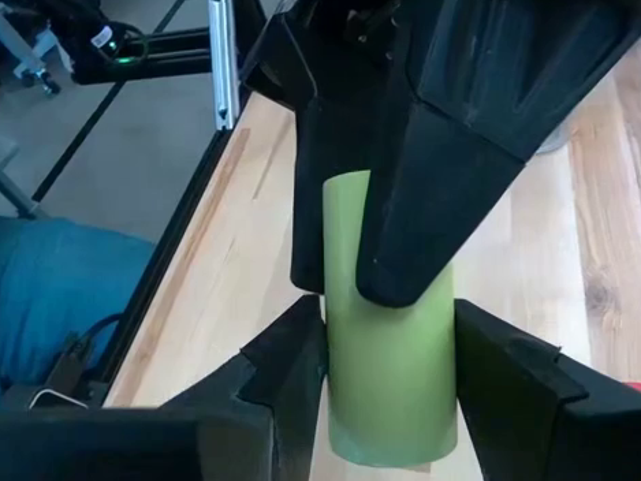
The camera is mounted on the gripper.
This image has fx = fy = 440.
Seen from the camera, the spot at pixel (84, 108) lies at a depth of 225 centimeters.
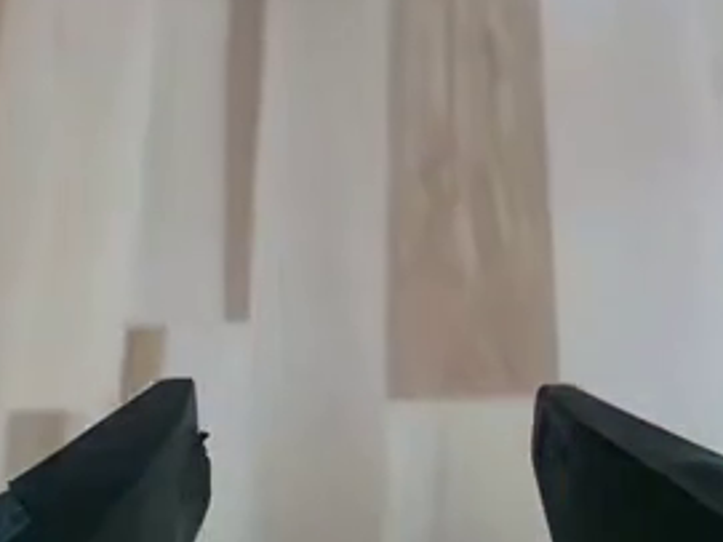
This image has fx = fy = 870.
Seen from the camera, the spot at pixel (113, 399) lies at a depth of 27 centimeters.
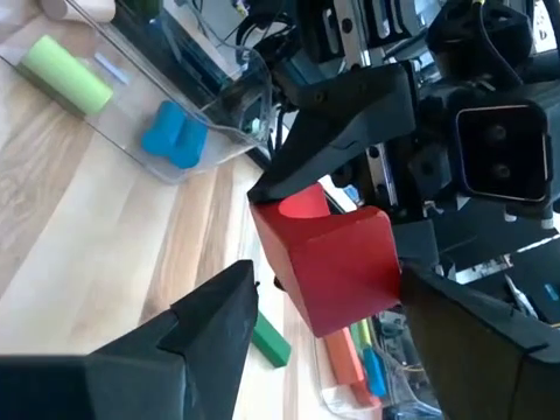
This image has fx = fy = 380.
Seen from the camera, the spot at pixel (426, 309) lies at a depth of 9 centimeters.
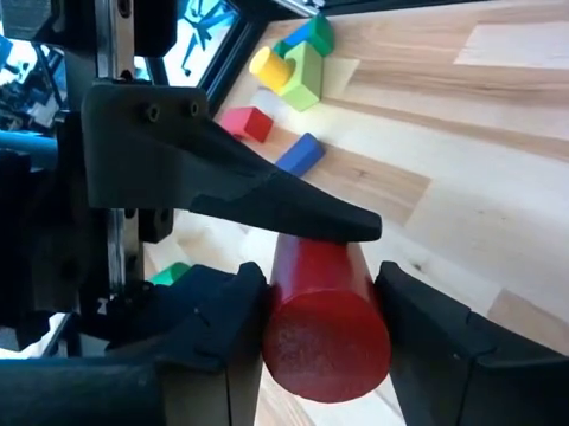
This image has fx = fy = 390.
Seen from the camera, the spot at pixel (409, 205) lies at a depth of 26 centimeters.
